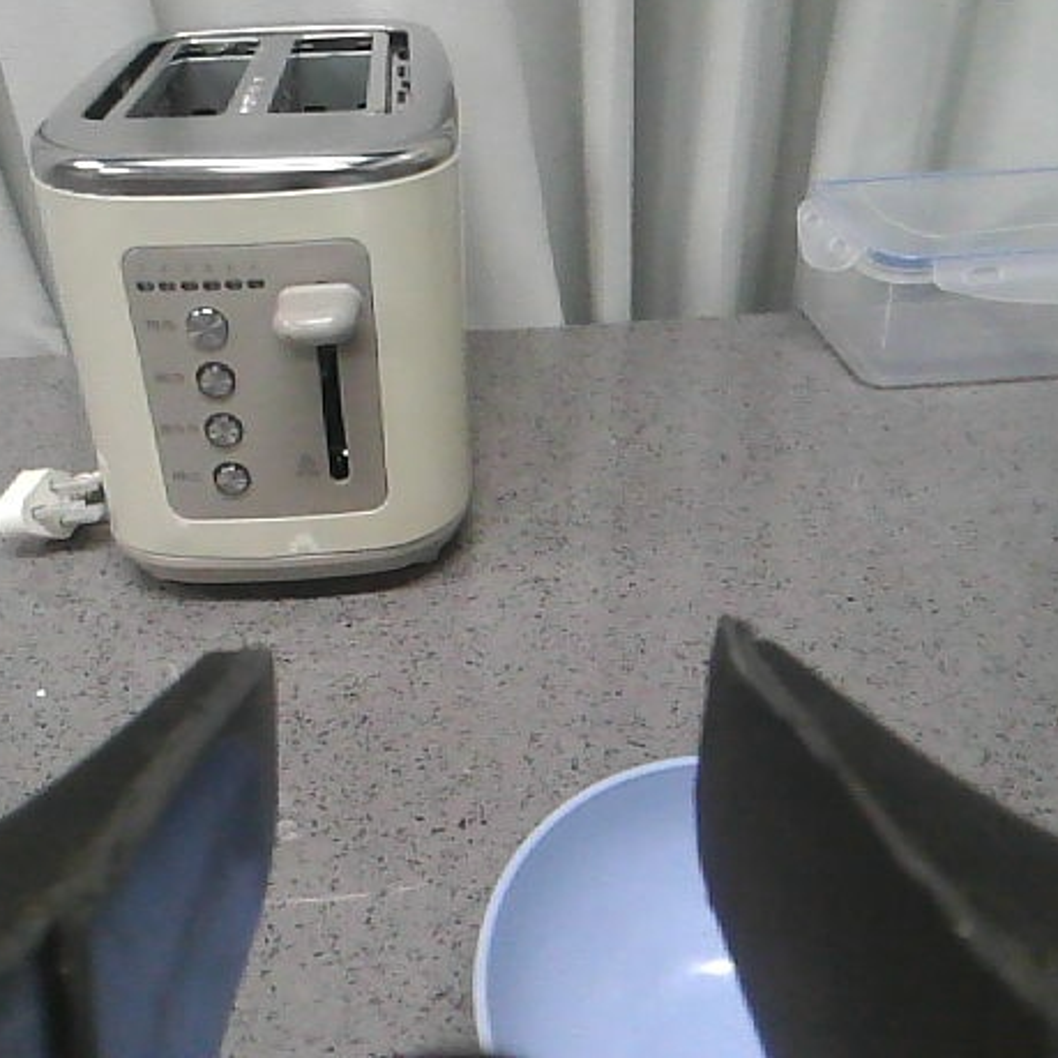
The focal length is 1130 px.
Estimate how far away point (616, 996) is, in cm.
29.7
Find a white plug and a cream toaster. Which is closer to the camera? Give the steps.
White plug: at (47, 503), depth ≈ 48.6 cm
Cream toaster: at (245, 187), depth ≈ 36.9 cm
Compare the depths: 36.9 < 48.6
Closer to the camera: cream toaster
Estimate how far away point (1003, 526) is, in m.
0.493
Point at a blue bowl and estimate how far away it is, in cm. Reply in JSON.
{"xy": [600, 964], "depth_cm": 29.7}
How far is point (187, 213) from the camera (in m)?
0.372
